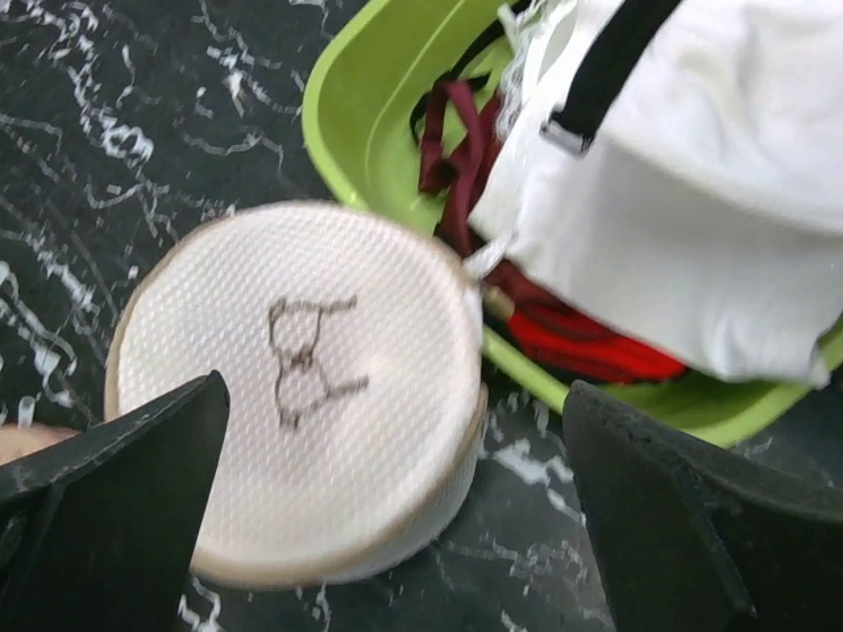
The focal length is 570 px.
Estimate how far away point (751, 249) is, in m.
0.224
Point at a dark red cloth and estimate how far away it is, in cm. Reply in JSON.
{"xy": [563, 339], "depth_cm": 27.2}
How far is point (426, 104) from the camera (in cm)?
35.2
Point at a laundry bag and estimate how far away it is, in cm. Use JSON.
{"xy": [306, 299], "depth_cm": 23.5}
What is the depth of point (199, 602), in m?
0.318
